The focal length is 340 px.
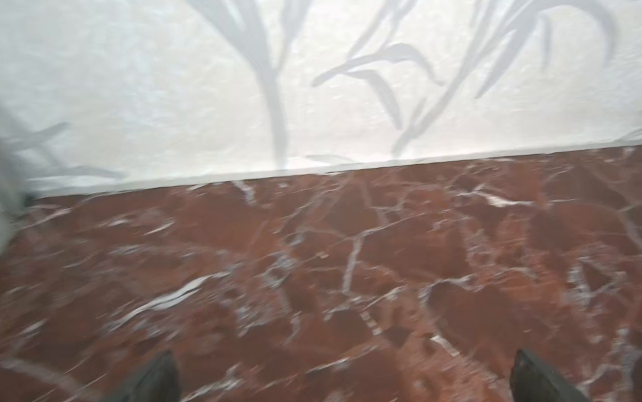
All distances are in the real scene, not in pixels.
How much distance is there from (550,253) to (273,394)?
0.373m

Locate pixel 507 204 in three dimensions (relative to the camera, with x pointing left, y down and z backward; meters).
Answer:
(-0.283, 0.003, -0.491)

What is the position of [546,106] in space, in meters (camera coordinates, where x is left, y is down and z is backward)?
(-0.413, -0.161, -0.576)

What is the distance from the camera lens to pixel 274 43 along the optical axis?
0.459m

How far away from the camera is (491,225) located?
0.462 metres

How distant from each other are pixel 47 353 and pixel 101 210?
19.2cm

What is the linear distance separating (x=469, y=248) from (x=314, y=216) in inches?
8.41

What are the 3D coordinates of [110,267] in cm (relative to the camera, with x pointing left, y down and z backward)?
(25.1, 7.2, -43.2)

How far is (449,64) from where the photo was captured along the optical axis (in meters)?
0.507

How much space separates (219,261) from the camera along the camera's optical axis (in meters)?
0.432

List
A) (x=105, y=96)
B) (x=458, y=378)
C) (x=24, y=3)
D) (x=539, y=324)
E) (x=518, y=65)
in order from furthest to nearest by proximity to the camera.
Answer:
(x=518, y=65)
(x=105, y=96)
(x=24, y=3)
(x=539, y=324)
(x=458, y=378)

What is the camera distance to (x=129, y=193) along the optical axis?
0.522 m

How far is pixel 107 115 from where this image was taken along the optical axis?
49.4 cm

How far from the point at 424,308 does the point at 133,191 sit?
1.444 ft

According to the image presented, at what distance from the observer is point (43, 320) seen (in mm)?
387

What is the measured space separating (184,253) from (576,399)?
0.436 m

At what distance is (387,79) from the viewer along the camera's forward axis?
0.510 metres

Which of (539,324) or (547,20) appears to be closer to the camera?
(539,324)

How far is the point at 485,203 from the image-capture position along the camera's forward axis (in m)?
0.492

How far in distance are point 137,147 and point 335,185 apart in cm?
30.8

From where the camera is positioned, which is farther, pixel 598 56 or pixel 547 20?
pixel 598 56

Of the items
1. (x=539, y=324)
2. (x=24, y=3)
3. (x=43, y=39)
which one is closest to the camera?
(x=539, y=324)
